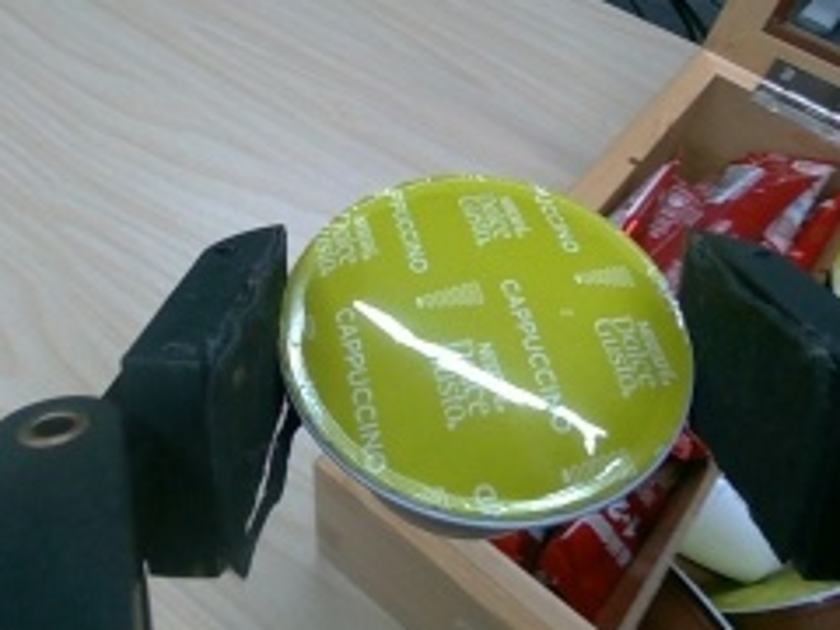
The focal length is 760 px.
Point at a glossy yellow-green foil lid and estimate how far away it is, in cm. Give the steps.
Location: (488, 358)
Edge pixels: (285, 351), (687, 351)
Span in the image = 687 - 285 = 402 px
Physical span ≈ 4.4 cm
Depth = focal length · physical span / span in the image = 760 · 4.4 / 402 = 8.3 cm
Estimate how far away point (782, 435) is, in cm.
7.5
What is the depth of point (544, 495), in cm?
7.2
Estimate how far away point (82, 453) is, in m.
0.061
